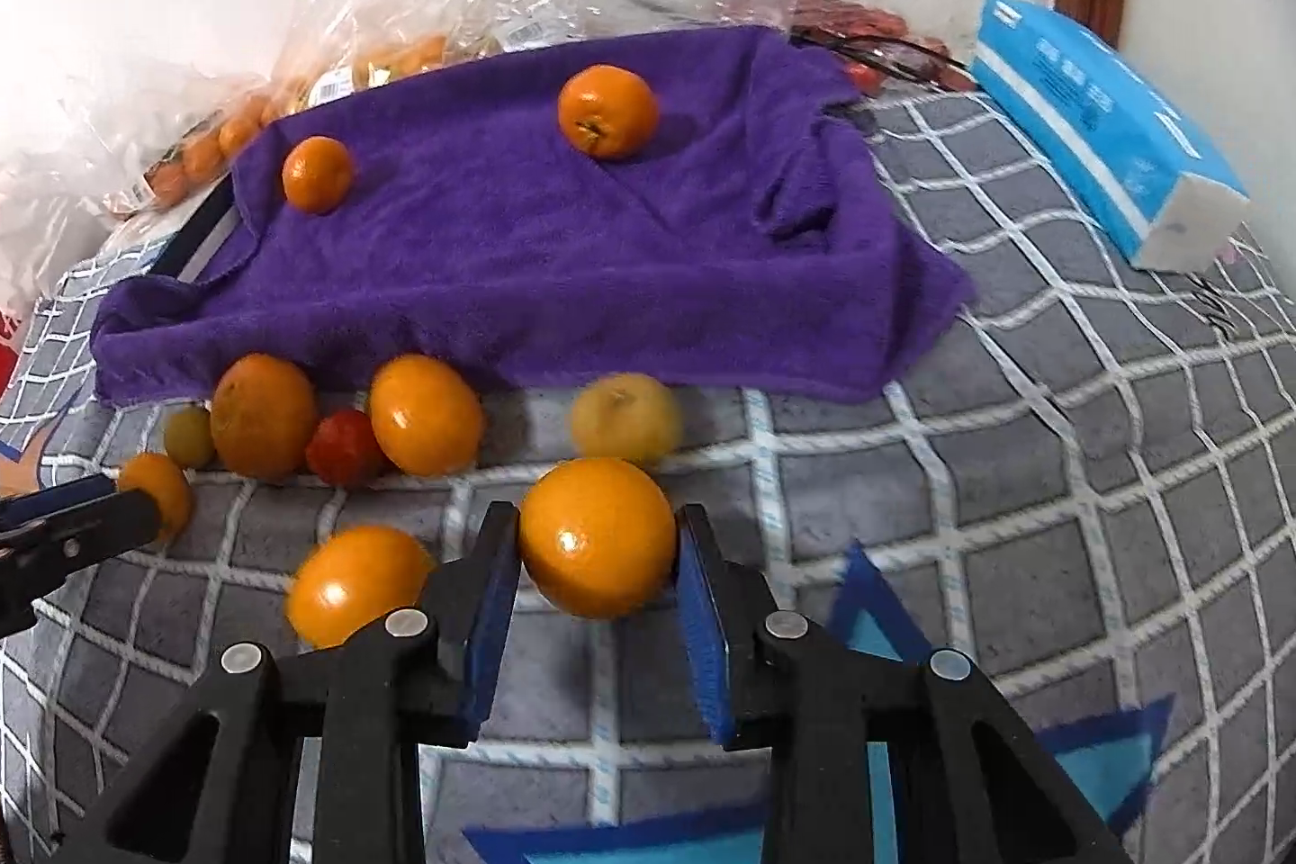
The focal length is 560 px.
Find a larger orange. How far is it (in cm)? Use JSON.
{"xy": [598, 527], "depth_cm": 10.1}
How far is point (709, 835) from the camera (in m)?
0.083
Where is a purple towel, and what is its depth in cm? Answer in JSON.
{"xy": [468, 259], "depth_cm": 21.0}
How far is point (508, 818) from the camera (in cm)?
9.2
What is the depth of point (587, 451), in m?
0.134
